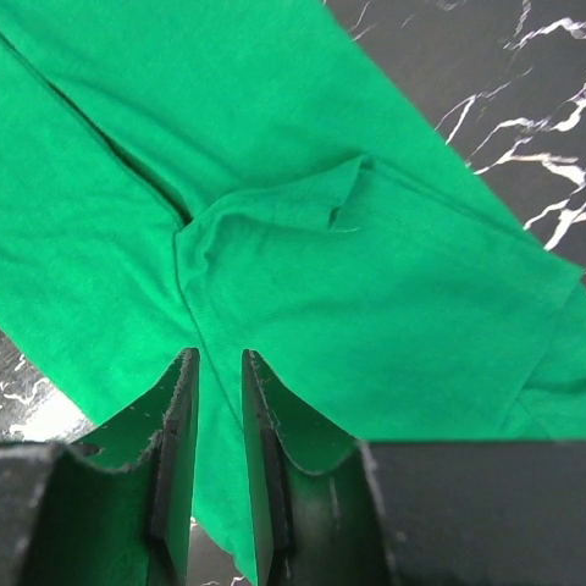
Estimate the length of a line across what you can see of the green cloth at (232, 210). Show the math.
Real span ≈ 21.6 cm
Edges: (60, 387), (374, 66)
Span in the image = √((374 − 60)² + (387 − 66)²) = 449 px
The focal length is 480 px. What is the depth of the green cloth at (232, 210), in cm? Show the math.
Distance from the camera = focal length × real span / span in the image = 480 × 21.6 / 449 = 23.1 cm
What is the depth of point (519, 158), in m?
0.225
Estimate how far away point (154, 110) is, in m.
0.220
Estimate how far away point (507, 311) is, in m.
0.232
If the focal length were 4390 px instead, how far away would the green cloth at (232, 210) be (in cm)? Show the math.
Distance from the camera = focal length × real span / span in the image = 4390 × 21.6 / 449 = 211.2 cm
